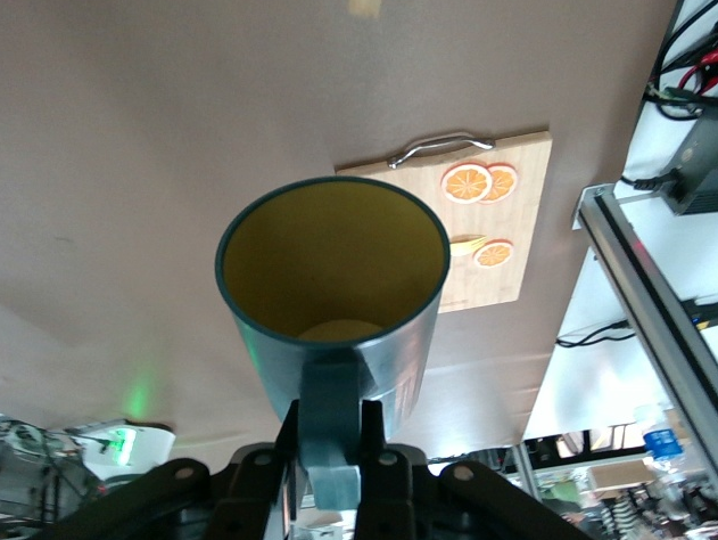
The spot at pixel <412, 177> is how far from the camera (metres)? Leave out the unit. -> 0.49
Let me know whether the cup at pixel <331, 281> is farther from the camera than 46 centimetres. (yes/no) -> No
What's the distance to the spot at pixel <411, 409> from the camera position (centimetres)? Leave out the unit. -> 20
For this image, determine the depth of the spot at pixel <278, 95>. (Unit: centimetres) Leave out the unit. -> 42
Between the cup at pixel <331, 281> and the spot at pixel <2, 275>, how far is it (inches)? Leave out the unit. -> 23
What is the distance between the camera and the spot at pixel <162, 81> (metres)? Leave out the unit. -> 0.40
